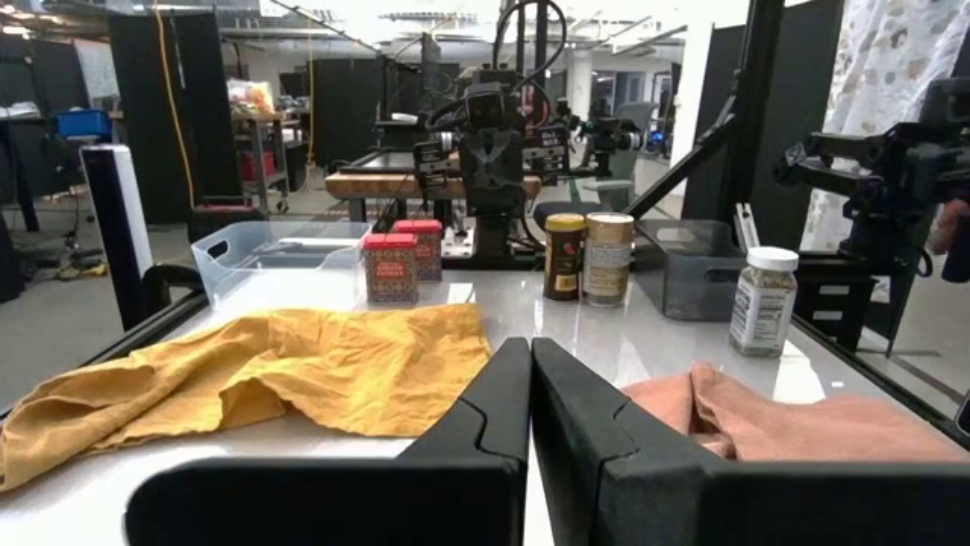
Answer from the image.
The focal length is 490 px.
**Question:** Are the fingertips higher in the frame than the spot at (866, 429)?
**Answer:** yes

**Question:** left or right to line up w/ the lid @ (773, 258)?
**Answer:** right

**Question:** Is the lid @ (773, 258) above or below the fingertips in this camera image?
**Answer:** above

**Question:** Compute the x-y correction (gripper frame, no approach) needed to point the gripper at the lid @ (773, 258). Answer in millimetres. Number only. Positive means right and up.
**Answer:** (263, -88)

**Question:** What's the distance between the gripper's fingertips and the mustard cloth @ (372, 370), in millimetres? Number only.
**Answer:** 371

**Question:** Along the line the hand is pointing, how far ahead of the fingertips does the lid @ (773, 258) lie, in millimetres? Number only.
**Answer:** 352

